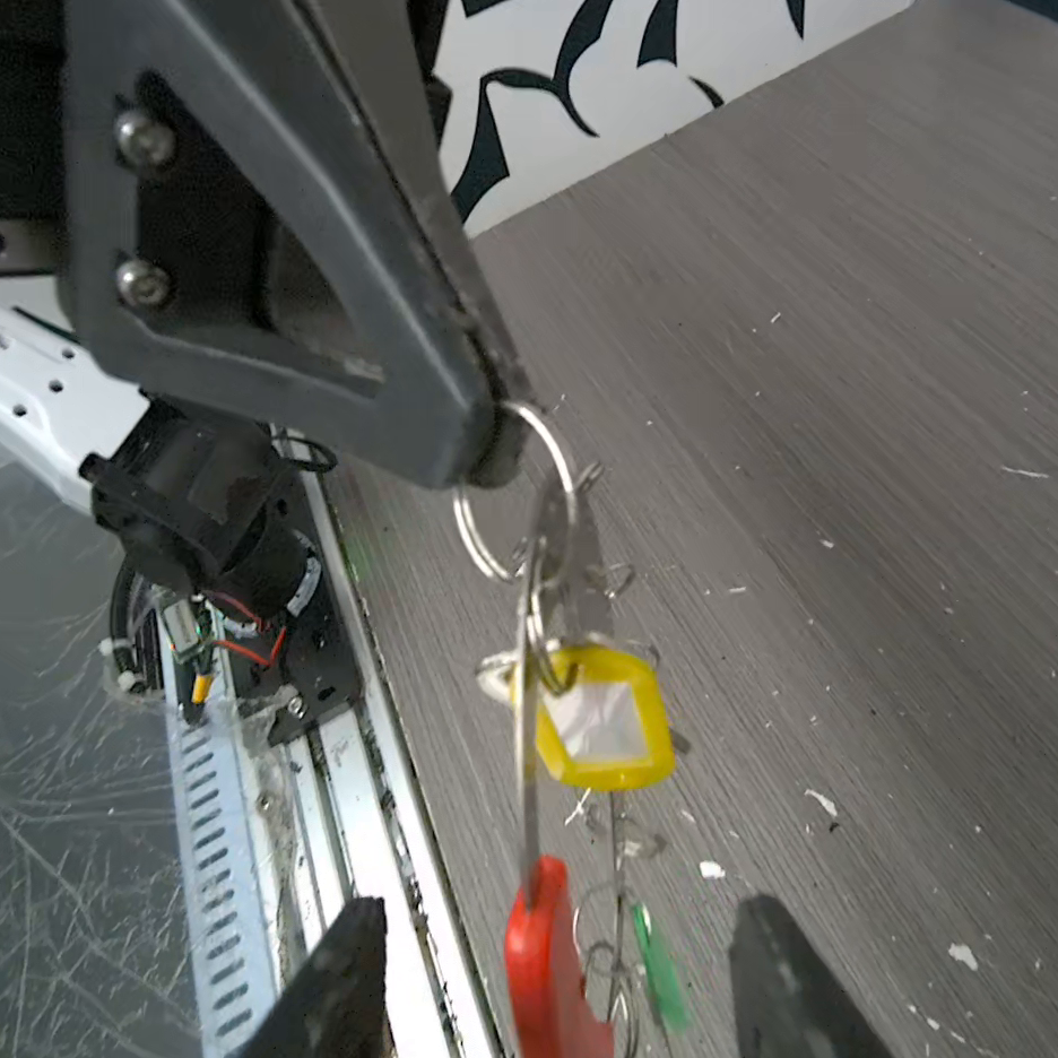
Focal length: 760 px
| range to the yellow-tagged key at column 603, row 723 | 11 centimeters |
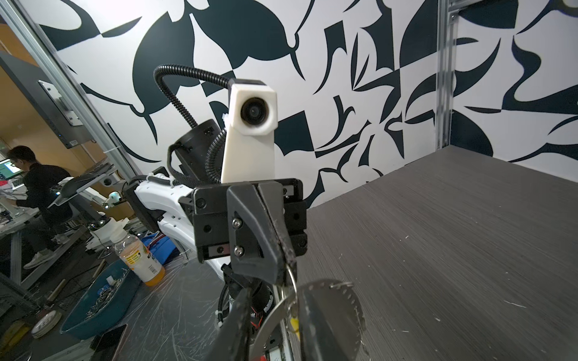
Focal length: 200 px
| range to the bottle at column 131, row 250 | 61 centimeters |
